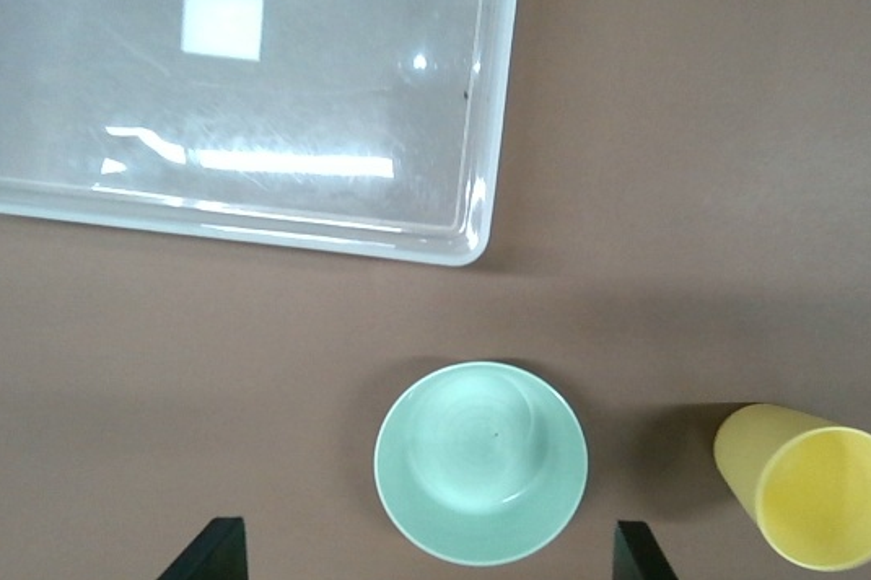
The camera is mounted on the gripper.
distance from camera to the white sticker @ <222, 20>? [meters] 0.36 meters.
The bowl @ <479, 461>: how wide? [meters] 0.12 meters.
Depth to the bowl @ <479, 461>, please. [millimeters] 397 millimeters.
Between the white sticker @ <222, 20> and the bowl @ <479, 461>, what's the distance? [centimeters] 30 centimeters.
